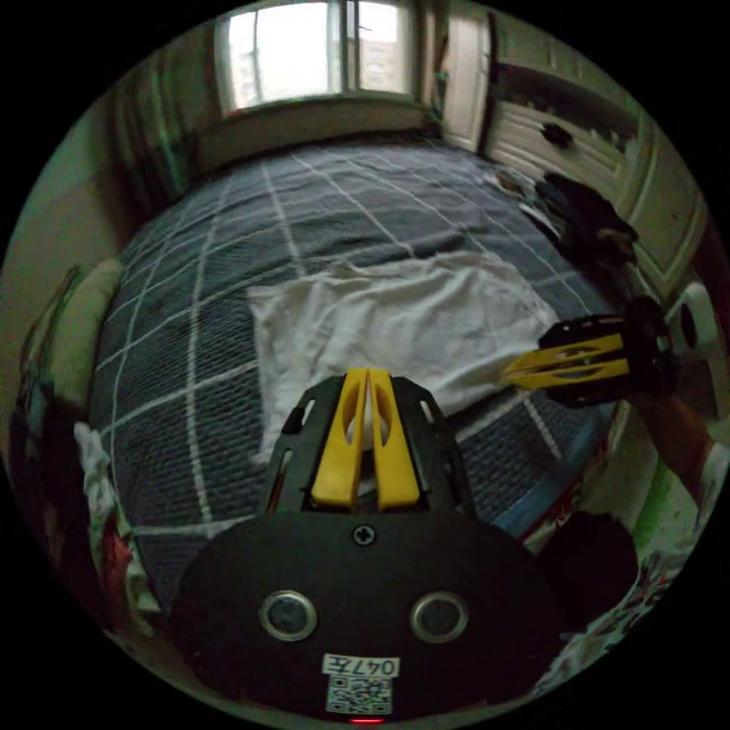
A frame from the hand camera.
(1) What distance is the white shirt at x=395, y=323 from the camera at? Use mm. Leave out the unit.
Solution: 254
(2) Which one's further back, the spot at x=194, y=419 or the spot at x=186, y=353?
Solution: spot at x=186, y=353
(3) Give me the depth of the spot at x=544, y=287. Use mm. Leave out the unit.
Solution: 329
